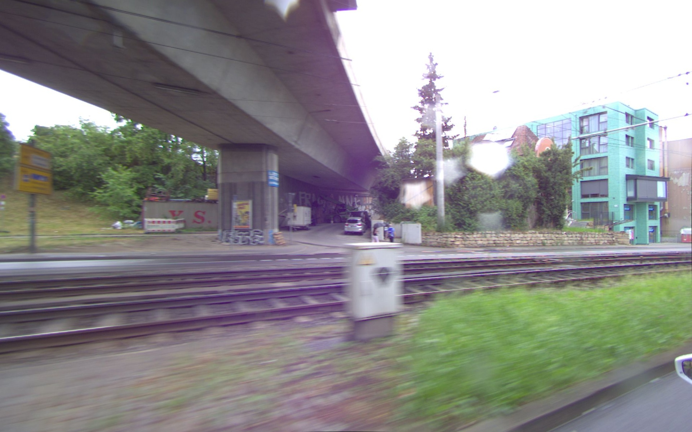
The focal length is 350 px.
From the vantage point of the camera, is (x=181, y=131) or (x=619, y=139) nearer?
(x=181, y=131)

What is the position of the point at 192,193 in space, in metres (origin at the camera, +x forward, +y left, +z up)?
(38.38, 16.88, 2.59)

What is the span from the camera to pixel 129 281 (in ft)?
28.2

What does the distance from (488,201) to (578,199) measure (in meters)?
29.0

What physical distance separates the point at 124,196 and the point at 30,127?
18045mm

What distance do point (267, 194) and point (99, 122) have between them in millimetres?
35921

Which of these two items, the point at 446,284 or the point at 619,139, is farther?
the point at 619,139

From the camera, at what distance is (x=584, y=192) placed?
160ft

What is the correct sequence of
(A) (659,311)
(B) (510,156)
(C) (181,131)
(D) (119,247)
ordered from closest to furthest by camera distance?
(A) (659,311), (D) (119,247), (C) (181,131), (B) (510,156)

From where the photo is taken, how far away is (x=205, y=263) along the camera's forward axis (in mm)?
12518

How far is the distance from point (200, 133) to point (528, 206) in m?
29.4

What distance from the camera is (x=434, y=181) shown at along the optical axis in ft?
107

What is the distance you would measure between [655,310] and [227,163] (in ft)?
75.3

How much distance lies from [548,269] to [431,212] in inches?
769

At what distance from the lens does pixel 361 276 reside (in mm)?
4221

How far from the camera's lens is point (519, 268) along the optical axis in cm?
1157

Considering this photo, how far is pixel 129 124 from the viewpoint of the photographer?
3916 cm

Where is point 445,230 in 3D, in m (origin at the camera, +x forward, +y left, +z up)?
(27.49, -7.48, -0.93)

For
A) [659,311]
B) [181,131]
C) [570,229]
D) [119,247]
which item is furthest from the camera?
[570,229]

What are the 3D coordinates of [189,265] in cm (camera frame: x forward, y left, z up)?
(1200, 540, -151)

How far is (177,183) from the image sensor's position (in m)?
39.4

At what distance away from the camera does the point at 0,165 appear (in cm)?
3594

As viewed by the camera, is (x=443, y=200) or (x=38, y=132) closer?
(x=443, y=200)
